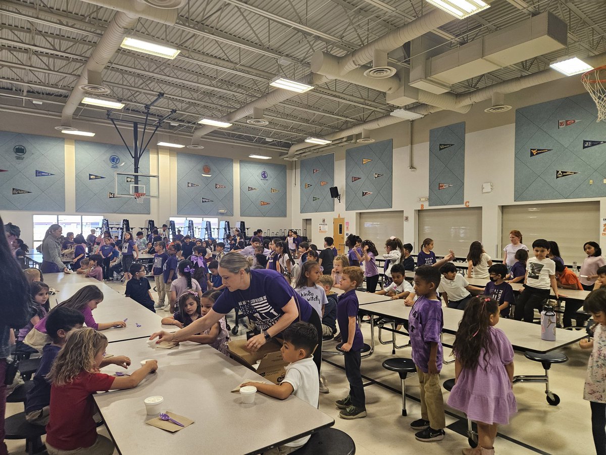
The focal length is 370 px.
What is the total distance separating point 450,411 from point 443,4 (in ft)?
16.3

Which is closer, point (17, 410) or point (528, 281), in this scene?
point (17, 410)

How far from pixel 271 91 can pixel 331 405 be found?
896 centimetres

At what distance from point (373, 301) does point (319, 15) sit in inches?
240

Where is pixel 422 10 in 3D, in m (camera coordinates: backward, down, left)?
(-7.35, -4.24, -2.35)

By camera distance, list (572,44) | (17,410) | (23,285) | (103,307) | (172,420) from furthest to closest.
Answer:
(572,44) → (103,307) → (17,410) → (23,285) → (172,420)

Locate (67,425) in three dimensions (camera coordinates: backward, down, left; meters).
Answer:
(-1.96, 1.03, 1.23)

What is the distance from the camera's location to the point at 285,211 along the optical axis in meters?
19.4

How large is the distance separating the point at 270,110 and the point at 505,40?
8.49 meters

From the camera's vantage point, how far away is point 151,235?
1428 centimetres

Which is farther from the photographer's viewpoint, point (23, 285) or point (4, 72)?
point (4, 72)

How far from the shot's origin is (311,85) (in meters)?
8.41

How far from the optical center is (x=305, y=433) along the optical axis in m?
1.63

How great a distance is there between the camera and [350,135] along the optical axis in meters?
15.5

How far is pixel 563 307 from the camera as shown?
270 inches

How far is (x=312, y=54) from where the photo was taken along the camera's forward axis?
27.3 feet

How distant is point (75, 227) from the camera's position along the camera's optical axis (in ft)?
46.9

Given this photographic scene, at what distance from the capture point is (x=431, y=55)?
8.92 meters

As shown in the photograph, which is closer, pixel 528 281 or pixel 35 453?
pixel 35 453

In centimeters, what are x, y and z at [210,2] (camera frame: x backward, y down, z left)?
(-744, -446, 183)

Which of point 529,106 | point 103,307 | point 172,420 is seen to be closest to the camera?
point 172,420

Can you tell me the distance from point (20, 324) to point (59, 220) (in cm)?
1408

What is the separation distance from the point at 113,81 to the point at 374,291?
9.97 m
